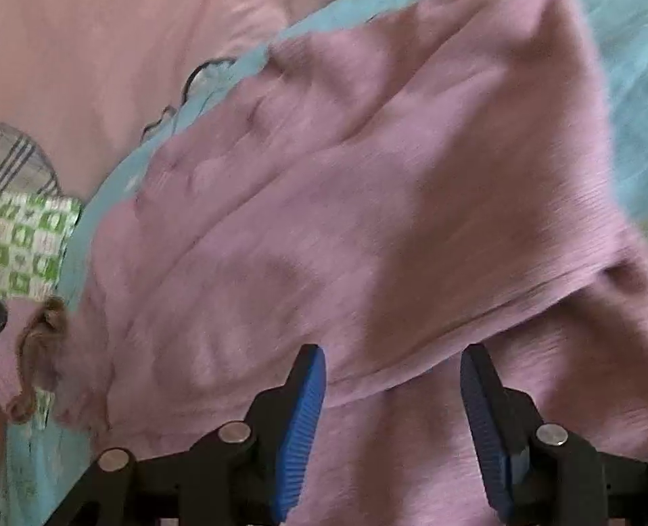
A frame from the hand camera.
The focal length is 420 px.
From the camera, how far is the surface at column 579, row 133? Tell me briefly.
The surface at column 579, row 133 sits about 13.6 centimetres away.

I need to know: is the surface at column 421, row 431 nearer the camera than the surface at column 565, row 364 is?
no

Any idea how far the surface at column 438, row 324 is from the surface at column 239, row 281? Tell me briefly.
Estimated: 13.1 centimetres.

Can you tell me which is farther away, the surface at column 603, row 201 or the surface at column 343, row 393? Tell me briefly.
That would be the surface at column 343, row 393.

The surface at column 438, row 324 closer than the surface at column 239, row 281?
yes

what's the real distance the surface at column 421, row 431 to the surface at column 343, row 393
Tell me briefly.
4.7 centimetres

